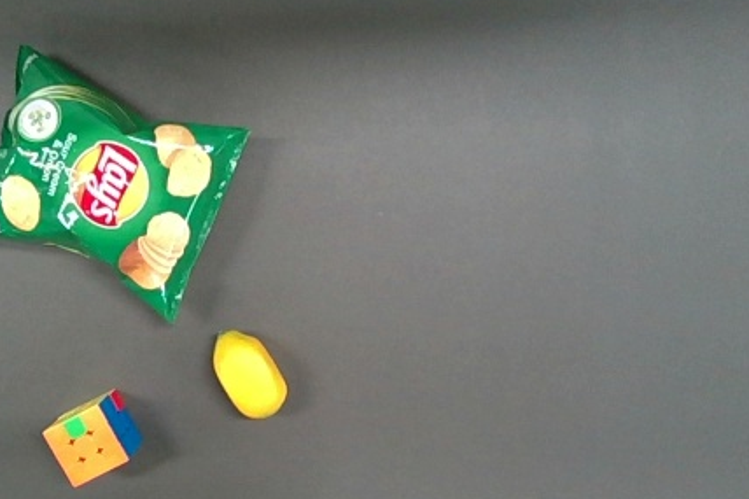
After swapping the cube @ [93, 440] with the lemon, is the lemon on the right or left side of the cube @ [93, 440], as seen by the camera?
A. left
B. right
A.
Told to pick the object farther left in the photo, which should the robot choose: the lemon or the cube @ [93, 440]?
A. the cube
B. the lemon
A.
